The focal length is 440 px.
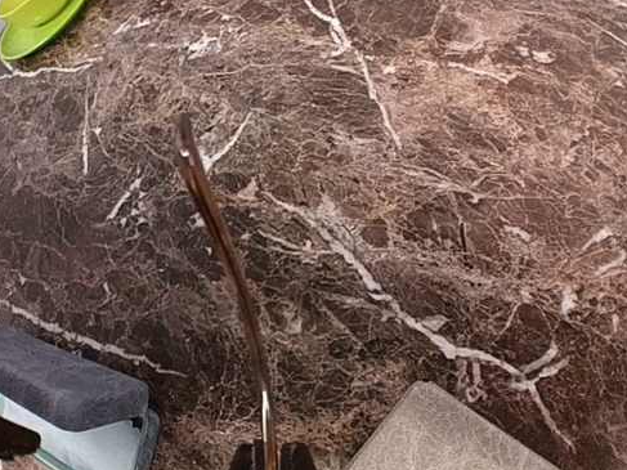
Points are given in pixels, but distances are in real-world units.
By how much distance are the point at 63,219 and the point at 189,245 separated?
0.124 meters

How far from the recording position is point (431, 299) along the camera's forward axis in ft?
0.745

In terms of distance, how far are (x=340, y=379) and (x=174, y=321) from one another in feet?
0.352

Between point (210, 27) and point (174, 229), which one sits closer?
point (174, 229)

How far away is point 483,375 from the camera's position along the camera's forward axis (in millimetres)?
207

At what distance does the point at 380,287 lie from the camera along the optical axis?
236 millimetres

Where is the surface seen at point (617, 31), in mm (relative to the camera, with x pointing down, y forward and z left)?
(-148, 252, -229)

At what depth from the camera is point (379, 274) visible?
0.781ft

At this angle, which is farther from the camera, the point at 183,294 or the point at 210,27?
the point at 210,27

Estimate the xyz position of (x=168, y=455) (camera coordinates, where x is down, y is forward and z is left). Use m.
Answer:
(0.131, 0.228, 0.084)

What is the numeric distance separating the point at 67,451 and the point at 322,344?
0.617 ft

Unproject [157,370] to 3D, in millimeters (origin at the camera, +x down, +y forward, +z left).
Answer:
(83, 248, 94)

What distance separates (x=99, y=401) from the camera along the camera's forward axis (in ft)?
0.592

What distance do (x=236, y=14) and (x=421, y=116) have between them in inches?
7.38

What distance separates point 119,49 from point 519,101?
0.346 m

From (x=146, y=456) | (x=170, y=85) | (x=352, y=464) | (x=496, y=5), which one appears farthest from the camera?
(x=170, y=85)

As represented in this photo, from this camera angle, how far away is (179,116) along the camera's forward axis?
30.9 centimetres

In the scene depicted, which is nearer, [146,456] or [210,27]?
[146,456]

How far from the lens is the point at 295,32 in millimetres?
314

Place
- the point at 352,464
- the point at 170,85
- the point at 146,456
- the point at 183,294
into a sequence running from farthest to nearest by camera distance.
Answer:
the point at 170,85, the point at 183,294, the point at 146,456, the point at 352,464

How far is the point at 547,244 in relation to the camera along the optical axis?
0.221 m

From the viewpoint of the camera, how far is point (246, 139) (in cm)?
28.9

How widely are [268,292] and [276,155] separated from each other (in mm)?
89
